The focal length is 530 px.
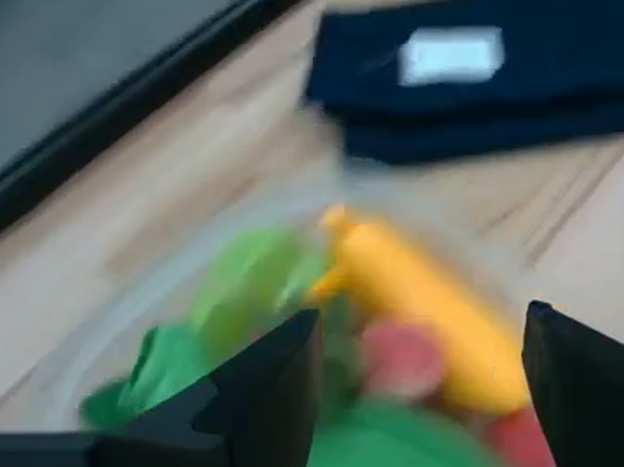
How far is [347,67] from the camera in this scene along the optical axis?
0.965 feet

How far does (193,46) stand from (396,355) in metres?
0.27

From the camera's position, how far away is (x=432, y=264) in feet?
0.62

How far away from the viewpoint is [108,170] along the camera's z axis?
328 mm

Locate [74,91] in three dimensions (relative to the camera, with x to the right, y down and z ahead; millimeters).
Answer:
(-853, -513, 2012)

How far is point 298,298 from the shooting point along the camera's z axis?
190 millimetres

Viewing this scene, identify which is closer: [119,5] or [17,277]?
[17,277]

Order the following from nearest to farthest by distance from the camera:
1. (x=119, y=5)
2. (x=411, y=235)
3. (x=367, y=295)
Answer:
(x=367, y=295)
(x=411, y=235)
(x=119, y=5)

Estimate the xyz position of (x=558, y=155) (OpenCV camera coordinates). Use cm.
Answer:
(12.1, -3.8, 24.7)

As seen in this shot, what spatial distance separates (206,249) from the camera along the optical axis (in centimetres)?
27.0

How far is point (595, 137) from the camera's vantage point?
0.25m

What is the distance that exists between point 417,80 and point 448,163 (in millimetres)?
55

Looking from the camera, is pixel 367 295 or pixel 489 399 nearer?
pixel 489 399

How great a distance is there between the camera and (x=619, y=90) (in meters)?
0.25

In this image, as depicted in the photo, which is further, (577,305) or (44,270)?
(44,270)

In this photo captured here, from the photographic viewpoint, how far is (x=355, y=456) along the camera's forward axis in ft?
0.48

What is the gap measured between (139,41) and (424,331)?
2.19 m

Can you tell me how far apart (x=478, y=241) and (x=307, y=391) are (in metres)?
0.16

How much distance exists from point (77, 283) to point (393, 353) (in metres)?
0.19

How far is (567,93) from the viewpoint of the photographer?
0.26 meters

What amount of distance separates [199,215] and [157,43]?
78.16 inches

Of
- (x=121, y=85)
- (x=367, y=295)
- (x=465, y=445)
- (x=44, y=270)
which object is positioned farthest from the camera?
(x=121, y=85)

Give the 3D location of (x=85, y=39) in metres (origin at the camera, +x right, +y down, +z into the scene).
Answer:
(-0.895, -0.774, 2.212)
